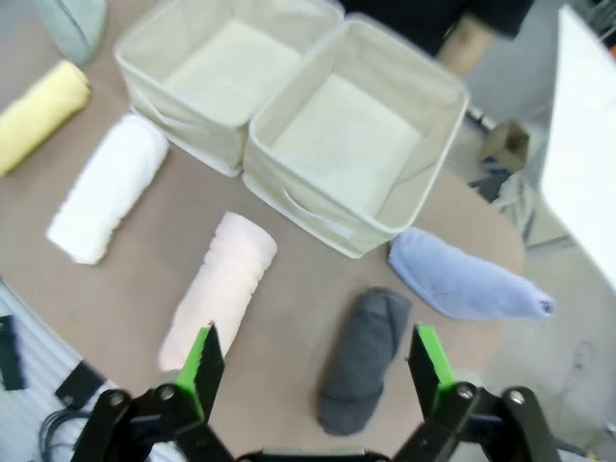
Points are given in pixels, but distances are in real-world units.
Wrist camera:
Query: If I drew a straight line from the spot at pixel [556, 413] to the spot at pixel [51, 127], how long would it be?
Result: About 260.4 centimetres, straight-line.
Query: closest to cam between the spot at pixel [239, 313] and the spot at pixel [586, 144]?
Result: Should be the spot at pixel [239, 313].
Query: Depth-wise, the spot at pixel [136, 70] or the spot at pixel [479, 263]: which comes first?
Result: That would be the spot at pixel [136, 70].
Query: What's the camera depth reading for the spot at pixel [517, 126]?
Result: That's 163.9 centimetres.
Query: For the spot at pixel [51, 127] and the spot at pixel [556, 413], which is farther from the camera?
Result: the spot at pixel [556, 413]
